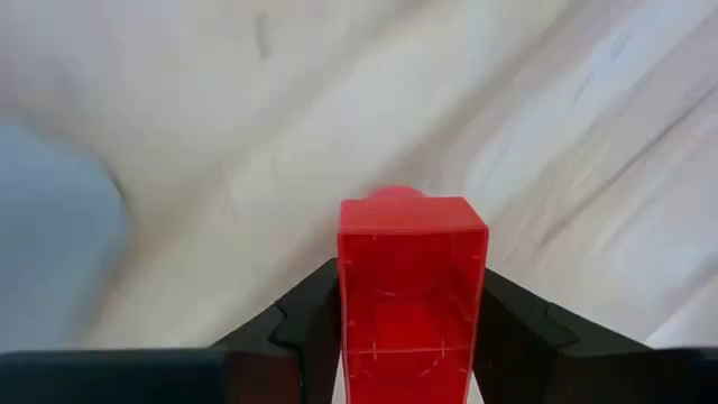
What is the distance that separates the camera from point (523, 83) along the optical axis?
0.146 metres

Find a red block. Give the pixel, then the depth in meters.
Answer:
[412,293], 0.082 meters

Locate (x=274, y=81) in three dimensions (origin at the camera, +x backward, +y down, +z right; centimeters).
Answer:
(-14.0, -4.8, -3.4)

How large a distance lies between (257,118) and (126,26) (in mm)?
58

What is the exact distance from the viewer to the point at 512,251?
0.154 m

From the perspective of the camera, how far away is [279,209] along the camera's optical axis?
145mm

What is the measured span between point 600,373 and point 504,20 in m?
0.137

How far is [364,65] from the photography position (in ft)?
0.463

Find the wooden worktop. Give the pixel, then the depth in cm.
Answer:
(583, 124), 15.0 cm

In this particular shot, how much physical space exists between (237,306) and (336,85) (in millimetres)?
97

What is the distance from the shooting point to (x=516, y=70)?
146 millimetres

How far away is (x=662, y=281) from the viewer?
16.0cm

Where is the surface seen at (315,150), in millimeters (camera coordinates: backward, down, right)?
(-144, -22, -18)

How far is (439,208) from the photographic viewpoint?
86 millimetres

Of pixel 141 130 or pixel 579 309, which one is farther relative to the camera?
pixel 579 309

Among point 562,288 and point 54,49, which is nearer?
point 54,49

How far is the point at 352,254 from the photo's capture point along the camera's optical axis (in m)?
0.076

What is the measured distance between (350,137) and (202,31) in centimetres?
6.8
